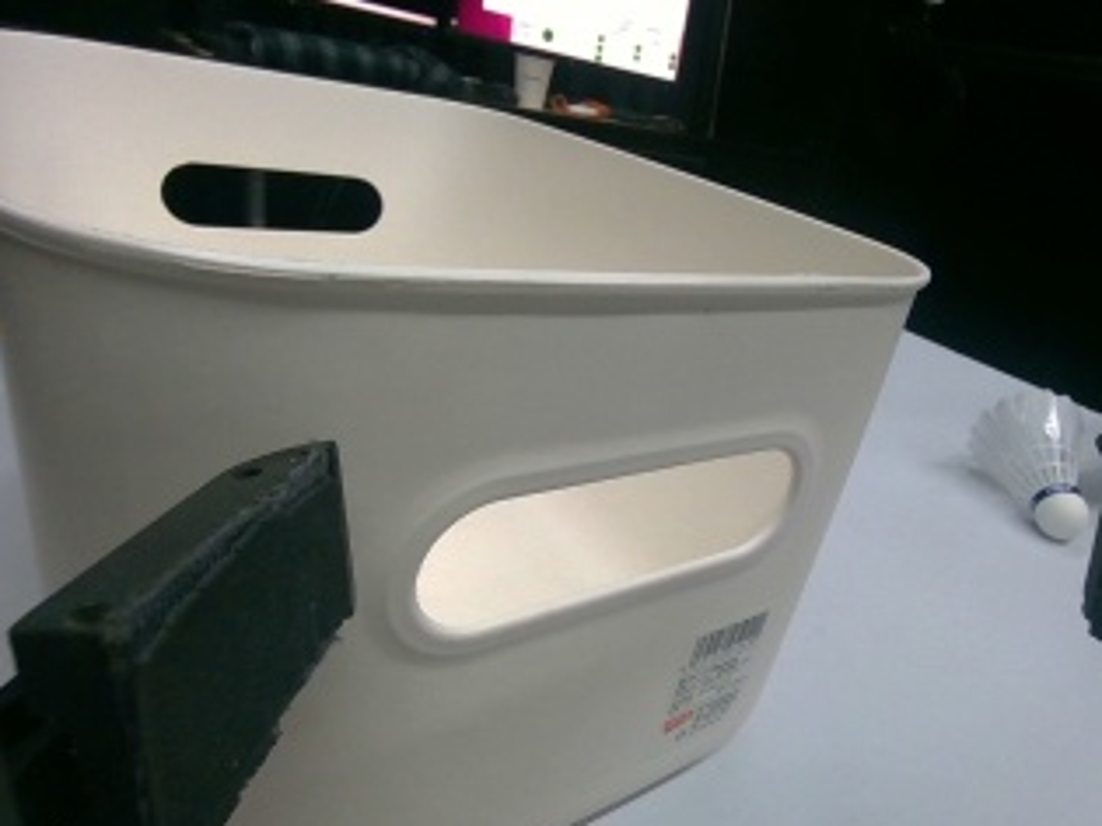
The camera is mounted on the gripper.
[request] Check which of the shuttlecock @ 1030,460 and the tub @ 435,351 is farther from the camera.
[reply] The shuttlecock.
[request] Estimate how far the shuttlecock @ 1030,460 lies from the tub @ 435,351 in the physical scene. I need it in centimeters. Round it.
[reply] 40 cm.
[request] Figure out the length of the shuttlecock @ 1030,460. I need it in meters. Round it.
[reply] 0.08 m.
